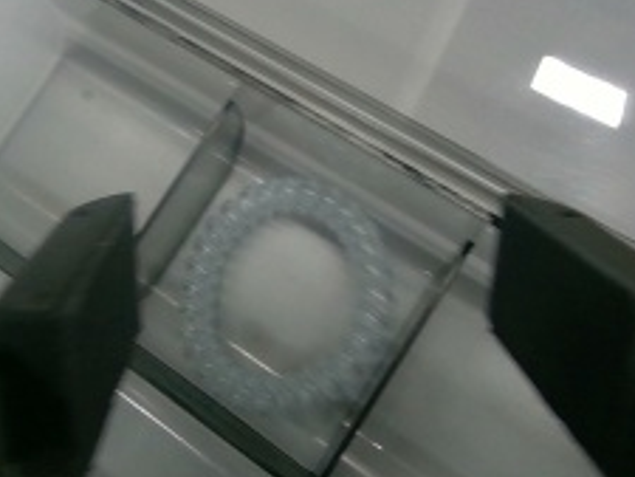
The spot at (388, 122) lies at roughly 147 mm from the camera.
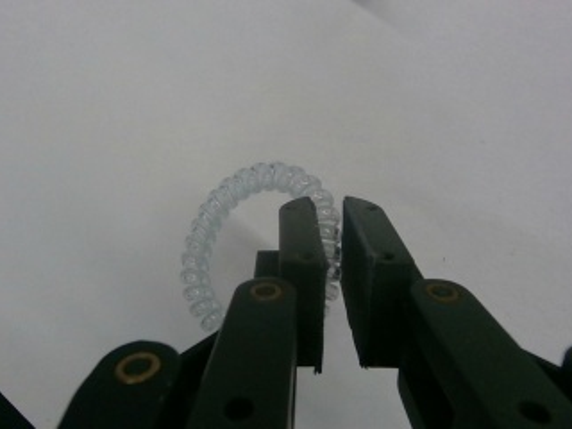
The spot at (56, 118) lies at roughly 201 mm from the camera.
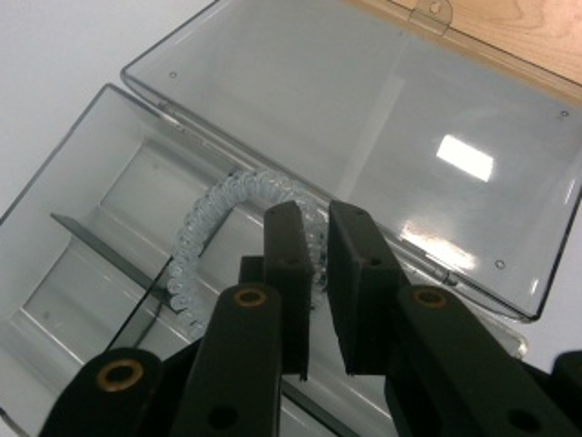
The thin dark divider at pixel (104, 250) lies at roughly 182 mm from the camera.
